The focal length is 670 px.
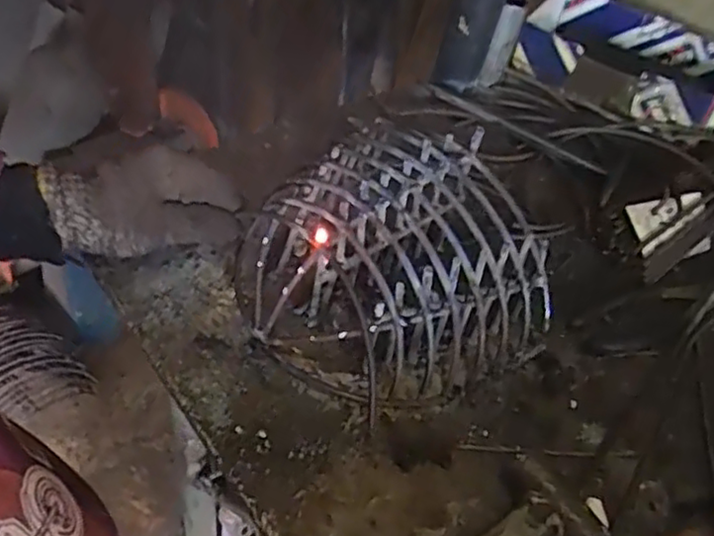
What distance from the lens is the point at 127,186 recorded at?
1.549 feet

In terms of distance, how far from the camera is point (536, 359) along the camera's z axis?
1.706 feet

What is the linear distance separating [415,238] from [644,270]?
0.236 m

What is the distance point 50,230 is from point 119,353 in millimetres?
1073

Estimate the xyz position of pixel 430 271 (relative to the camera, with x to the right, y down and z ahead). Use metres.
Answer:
(0.049, 0.002, 0.444)

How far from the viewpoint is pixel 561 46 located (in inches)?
27.86

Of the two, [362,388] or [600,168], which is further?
[600,168]

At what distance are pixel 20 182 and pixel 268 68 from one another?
72.7 cm

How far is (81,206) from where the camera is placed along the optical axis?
47.2 centimetres

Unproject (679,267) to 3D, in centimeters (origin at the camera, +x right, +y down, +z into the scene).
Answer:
(28.7, 0.0, 59.8)

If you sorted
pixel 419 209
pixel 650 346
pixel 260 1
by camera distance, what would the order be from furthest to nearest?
pixel 260 1
pixel 650 346
pixel 419 209

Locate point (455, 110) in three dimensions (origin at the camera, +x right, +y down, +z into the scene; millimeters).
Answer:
(103, -165, 702)

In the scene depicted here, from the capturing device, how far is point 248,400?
462 millimetres

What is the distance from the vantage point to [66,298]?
1410 mm

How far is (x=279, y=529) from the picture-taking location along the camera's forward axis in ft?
1.343

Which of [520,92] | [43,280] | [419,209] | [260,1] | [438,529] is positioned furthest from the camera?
[43,280]

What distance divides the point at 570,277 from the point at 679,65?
351 millimetres

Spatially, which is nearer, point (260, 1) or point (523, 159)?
point (523, 159)

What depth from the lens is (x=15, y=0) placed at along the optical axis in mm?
1523

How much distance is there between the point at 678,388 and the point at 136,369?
1194 mm

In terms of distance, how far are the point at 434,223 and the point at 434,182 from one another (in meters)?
0.030

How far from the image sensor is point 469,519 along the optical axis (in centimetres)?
43.5

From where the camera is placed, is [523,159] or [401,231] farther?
[523,159]
